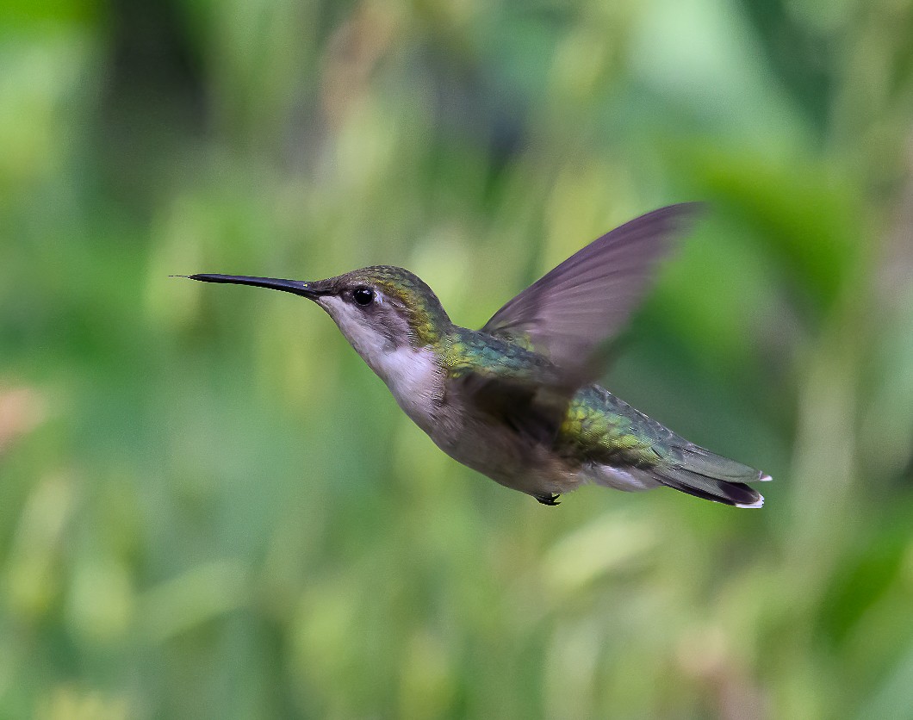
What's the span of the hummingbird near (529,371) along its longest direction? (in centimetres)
Approximately 9.0 cm.

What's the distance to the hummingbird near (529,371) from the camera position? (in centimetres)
Its depth is about 31.6 cm.

